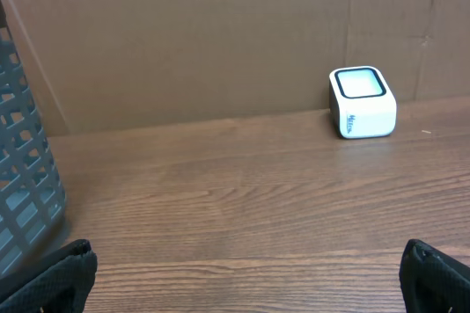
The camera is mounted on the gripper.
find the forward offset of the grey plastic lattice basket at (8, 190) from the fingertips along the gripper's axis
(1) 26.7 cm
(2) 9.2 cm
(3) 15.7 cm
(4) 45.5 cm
3
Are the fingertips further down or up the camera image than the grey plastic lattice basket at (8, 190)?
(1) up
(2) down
2
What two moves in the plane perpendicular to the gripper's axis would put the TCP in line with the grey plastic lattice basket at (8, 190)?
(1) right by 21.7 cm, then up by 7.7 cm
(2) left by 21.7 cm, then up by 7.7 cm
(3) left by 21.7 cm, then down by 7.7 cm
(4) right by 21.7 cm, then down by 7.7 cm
3
